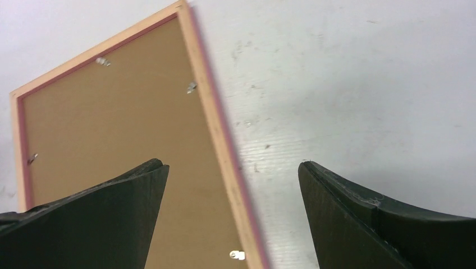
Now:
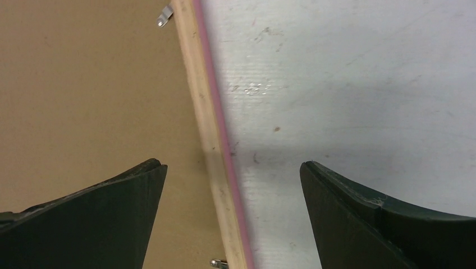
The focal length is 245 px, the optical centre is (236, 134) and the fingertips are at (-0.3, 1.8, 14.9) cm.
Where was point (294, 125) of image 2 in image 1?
[279, 142]
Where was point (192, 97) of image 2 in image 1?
[209, 131]
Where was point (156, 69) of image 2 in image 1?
[186, 118]
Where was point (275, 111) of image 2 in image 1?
[265, 134]
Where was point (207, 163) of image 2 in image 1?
[222, 175]
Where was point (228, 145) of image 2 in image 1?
[236, 162]
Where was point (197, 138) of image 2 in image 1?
[214, 157]
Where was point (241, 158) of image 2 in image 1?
[246, 170]
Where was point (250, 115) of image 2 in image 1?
[249, 140]
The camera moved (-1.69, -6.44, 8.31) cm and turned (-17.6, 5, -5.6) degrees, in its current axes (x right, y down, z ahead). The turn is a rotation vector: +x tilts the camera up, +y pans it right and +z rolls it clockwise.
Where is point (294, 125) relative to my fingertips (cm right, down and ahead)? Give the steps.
Match in image 1: (279, 142)
Lens distortion: small
Corrected for the turn = (279, 142) rotated by (17.6, -5, 5.6) degrees = (261, 69)
Shift in y = 69 − 125 = -56 px
Pixels from centre = 69 − 134 = -65 px
Depth = (focal length × move down − pixels from centre × move ahead) / shift = (245 × (-6.44) − (-65) × 8.31) / (-56) = (-1577.8 − (-540.15)) / (-56) = -1037.65 / (-56) = 18.5 cm
Right of the camera = (x − centre x) × depth / focal length = (294 − 236) × 18.5 / 245 = 4.4 cm
Down from the camera = (y − centre y) × depth / focal length = (125 − 134) × 18.5 / 245 = -0.7 cm
Offset = (right, down, depth) − fingertips = (4.4, -0.7, 18.5) − (-0.3, 1.8, 14.9) = (4.7, -2.5, 3.6) cm
If I closed now, would that point be between the fingertips? no
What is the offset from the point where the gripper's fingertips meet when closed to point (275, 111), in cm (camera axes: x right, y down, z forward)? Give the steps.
Match in image 1: (265, 134)
Lens distortion: small
Corrected for the turn = (265, 134) rotated by (17.6, -5, 5.6) degrees = (248, 59)
Shift in y = 59 − 111 = -52 px
Pixels from centre = 59 − 134 = -75 px
Depth = (focal length × move down − pixels from centre × move ahead) / shift = (245 × (-6.44) − (-75) × 8.31) / (-52) = (-1577.8 − (-623.25)) / (-52) = -954.55 / (-52) = 18.4 cm
Right of the camera = (x − centre x) × depth / focal length = (275 − 236) × 18.4 / 245 = 2.9 cm
Down from the camera = (y − centre y) × depth / focal length = (111 − 134) × 18.4 / 245 = -1.7 cm
Offset = (right, down, depth) − fingertips = (2.9, -1.7, 18.4) − (-0.3, 1.8, 14.9) = (3.2, -3.5, 3.5) cm
If I closed now, would that point be between the fingertips? no
